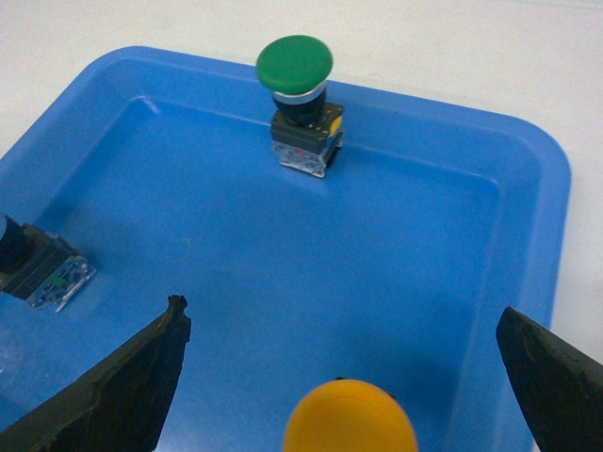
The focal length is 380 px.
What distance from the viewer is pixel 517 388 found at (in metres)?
0.092

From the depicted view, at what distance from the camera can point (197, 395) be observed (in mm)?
189

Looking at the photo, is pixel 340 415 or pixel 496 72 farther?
pixel 496 72

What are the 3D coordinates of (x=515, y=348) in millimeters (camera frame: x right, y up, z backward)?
(51, -28, -92)

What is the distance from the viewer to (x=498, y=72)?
0.267 m

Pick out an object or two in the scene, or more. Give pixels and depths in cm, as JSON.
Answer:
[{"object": "green-capped button", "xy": [294, 64], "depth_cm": 18.1}, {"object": "yellow cap", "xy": [350, 416], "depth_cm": 10.9}]

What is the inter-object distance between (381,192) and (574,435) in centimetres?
16.7

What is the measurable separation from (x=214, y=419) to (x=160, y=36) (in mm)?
325

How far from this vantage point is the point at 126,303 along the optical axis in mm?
217

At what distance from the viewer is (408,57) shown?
0.286 m

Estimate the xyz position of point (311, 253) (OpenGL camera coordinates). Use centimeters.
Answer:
(0.2, -1.1, -21.6)

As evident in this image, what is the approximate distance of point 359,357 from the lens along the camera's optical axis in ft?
0.613

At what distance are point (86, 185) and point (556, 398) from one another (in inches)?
11.29

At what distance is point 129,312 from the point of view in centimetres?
21.4

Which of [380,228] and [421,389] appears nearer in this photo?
[421,389]

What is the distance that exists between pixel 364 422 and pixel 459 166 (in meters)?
0.169

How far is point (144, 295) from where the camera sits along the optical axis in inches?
8.57

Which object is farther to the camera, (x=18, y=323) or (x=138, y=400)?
(x=18, y=323)
